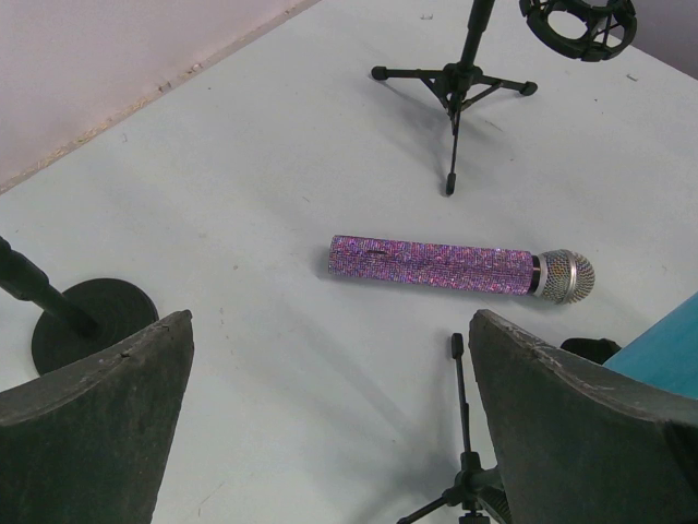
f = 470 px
**Work out how far the surface at (x=276, y=316) is from the camera's viewpoint. Report lengths in metres.**
0.436

**Work out how far the surface at (x=341, y=308) is from the camera's viewpoint. Report lengths in metres.**
0.441

**Work out how far the cylindrical purple glitter microphone at (x=431, y=265) is from the camera's viewpoint. Report lengths in metres.**
0.425

**Work out how far the desk at (x=231, y=164) is from the camera's viewpoint. Report lengths in metres.**
0.518

**Work out how far the surface at (x=428, y=78) is from the camera's viewpoint. Report lengths in metres.**
0.534

**Work out how far the surface at (x=576, y=309) is from the camera's viewpoint. Report lengths in metres.**
0.446

**How far into the scene is the surface at (x=434, y=459), counting from the camera, in metres?**
0.381

